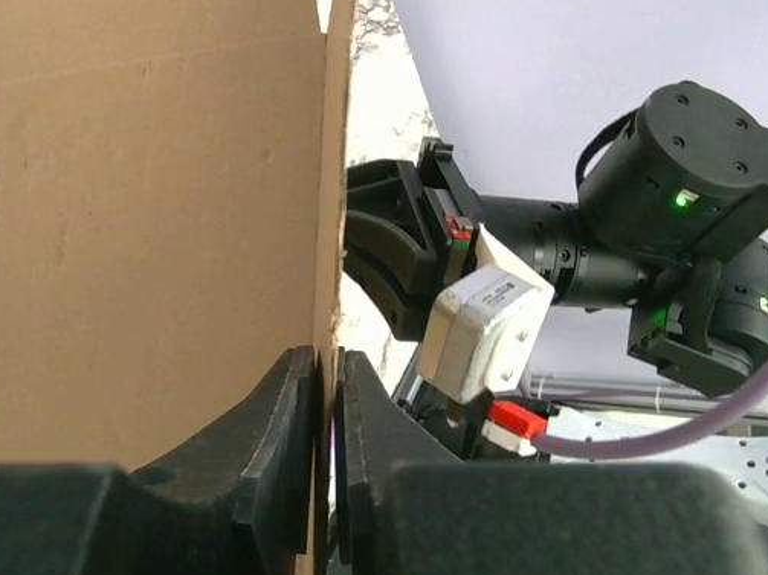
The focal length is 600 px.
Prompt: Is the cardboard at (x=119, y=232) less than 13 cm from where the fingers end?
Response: Yep.

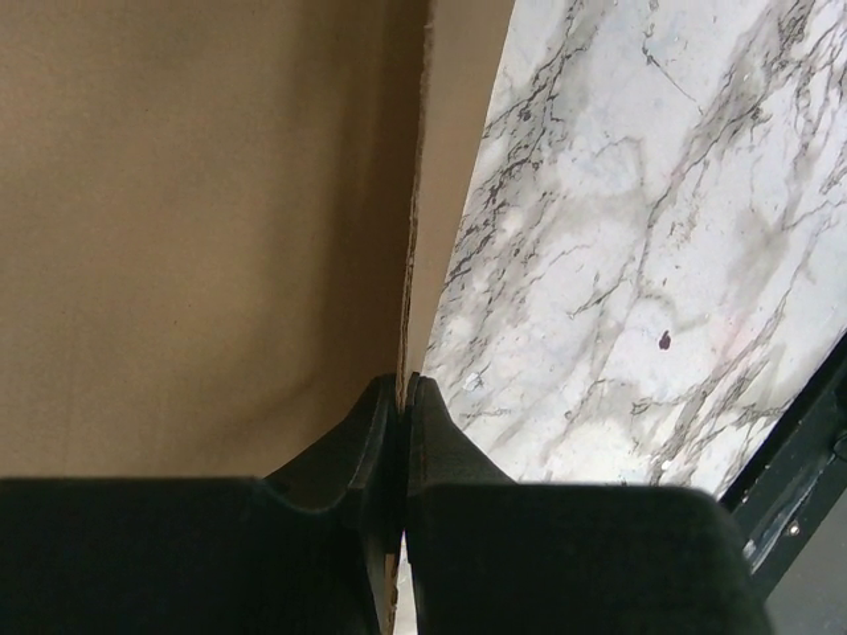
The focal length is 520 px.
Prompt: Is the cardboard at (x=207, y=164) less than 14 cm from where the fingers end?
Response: Yep.

